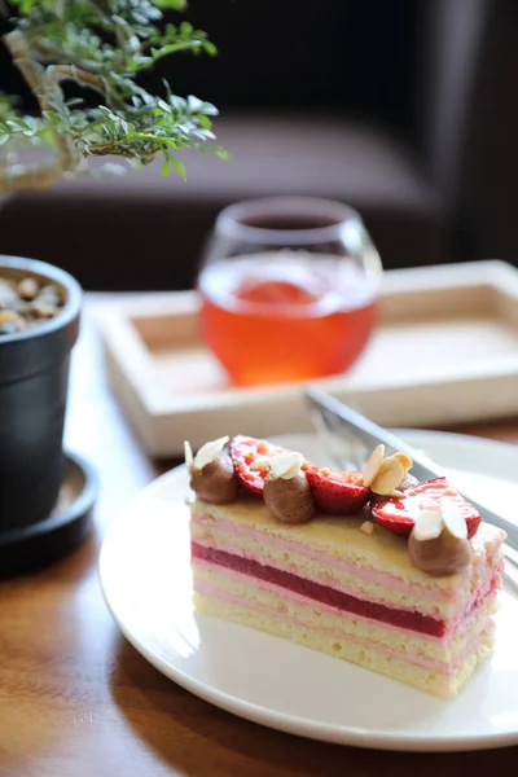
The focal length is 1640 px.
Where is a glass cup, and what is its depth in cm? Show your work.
Position in the image: (288, 289)
Opposite edges: (251, 385), (321, 200)
Size in pixels = √((321 − 251)² + (385 − 200)²) = 198 px
Physical size ≈ 8.6 cm
Distance = focal length × physical size / size in pixels = 1640 × 8.6 / 198 = 71.2 cm
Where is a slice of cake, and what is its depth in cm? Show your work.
Position in the image: (345, 561)
Opposite edges: (197, 499), (492, 623)
Size in pixels = √((492 − 197)² + (623 − 499)²) = 320 px
Physical size ≈ 9.9 cm
Distance = focal length × physical size / size in pixels = 1640 × 9.9 / 320 = 50.7 cm
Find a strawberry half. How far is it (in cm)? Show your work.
Position in the image: (424, 500)
Opposite edges: (372, 512), (472, 505)
Size in pixels = √((472 − 372)² + (512 − 505)²) = 100 px
Physical size ≈ 3.0 cm
Distance = focal length × physical size / size in pixels = 1640 × 3.0 / 100 = 49.2 cm
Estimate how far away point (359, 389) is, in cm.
67.7
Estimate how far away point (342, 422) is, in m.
0.613
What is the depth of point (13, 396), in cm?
55.3
